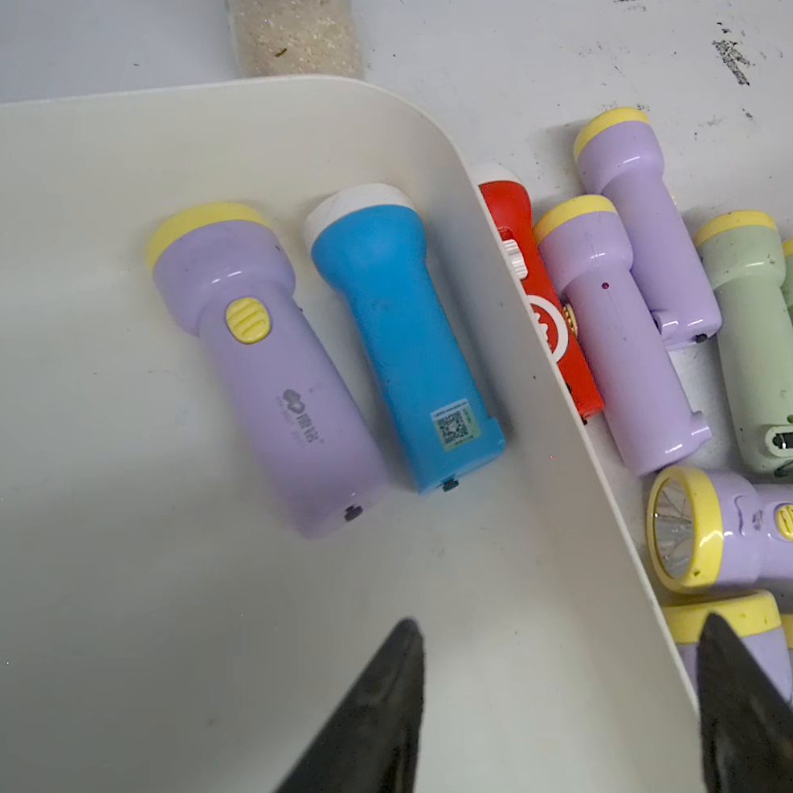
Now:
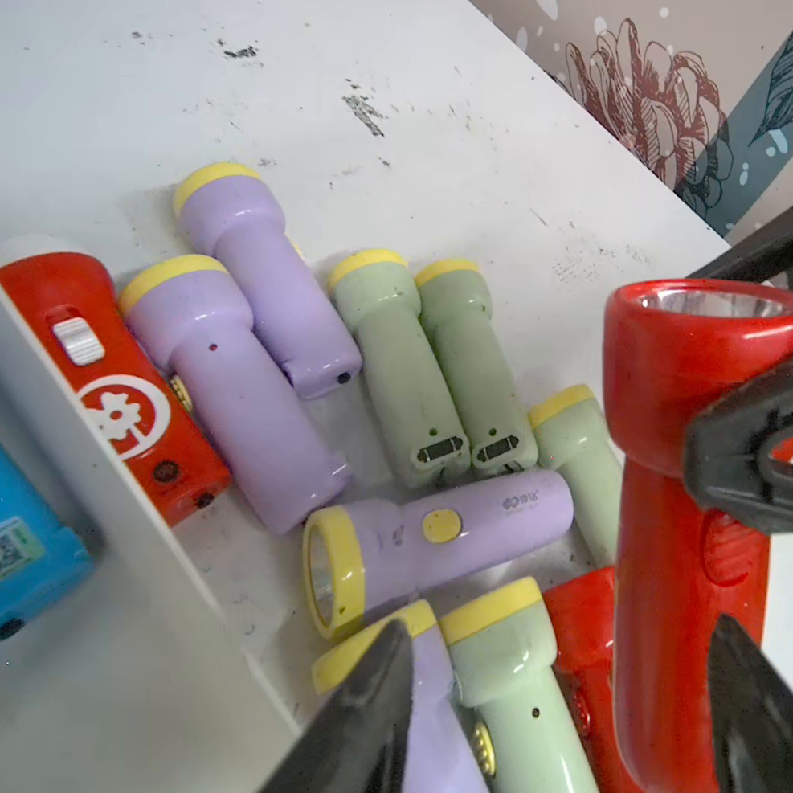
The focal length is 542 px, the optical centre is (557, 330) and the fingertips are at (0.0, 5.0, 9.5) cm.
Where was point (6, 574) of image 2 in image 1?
[457, 443]
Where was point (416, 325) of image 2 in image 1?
[780, 298]
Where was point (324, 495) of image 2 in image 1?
[683, 451]
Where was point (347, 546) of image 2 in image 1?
[710, 513]
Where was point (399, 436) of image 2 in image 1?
[753, 412]
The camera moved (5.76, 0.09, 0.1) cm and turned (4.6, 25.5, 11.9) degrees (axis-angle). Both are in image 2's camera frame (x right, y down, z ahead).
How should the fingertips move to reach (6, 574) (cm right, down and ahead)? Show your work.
In image 1: (457, 443)
Lens distortion: small
Corrected for the turn = (457, 443) rotated by (-4.6, -25.5, -11.9) degrees = (199, 570)
Shift in x = 199 - 6 = 193 px
Pixels from centre = 199 - 557 = -358 px
Depth = (focal length * move right - pixels from centre * move ahead) / shift = (542 * 5.76 - (-358) * 0.1) / 193 = (3121.92 - (-35.8)) / 193 = 3157.72 / 193 = 16.4 cm
Right of the camera ≈ -16.7 cm
Down from the camera ≈ 7.0 cm
From the fingertips = (right, down, depth) - fingertips = (-16.7, 7.0, 16.4) - (0.0, 5.0, 9.5) = (-16.7, 2.0, 6.9) cm
Between the fingers? no
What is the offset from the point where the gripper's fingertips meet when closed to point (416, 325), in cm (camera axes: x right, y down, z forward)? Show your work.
In image 1: (780, 298)
Lens distortion: small
Corrected for the turn = (780, 298) rotated by (-4.6, -25.5, -11.9) degrees = (523, 325)
Shift in x = 523 - 416 = 107 px
Pixels from centre = 523 - 557 = -34 px
Depth = (focal length * move right - pixels from centre * move ahead) / shift = (542 * 5.76 - (-34) * 0.1) / 107 = (3121.92 - (-3.4)) / 107 = 3125.32 / 107 = 29.2 cm
Right of the camera = (x - centre x) * depth / focal length = (416 - 557) * 29.2 / 542 = -7.6 cm
Down from the camera = (y - centre y) * depth / focal length = (325 - 330) * 29.2 / 542 = -0.3 cm
From the fingertips = (right, down, depth) - fingertips = (-7.6, -0.3, 29.2) - (0.0, 5.0, 9.5) = (-7.6, -5.3, 19.7) cm
Between the fingers? no
